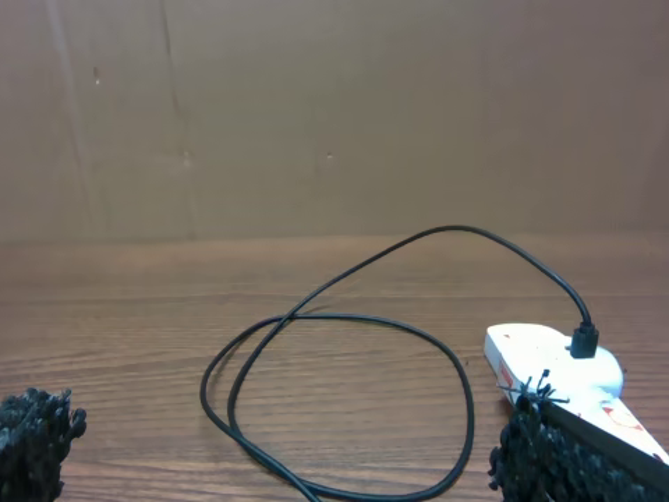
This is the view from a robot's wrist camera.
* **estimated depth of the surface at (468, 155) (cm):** 60.3
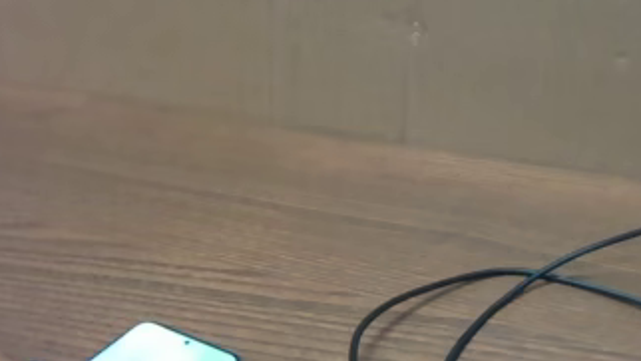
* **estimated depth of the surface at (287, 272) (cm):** 45.7
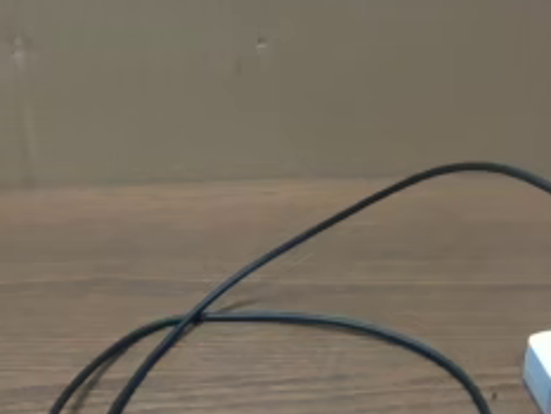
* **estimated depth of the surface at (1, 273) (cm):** 50.2
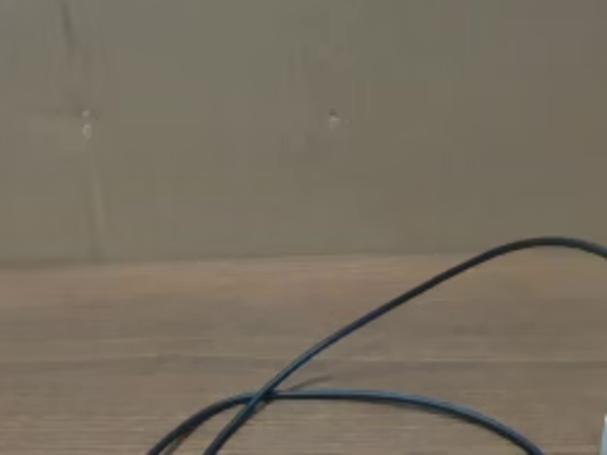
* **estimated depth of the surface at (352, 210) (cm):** 63.1
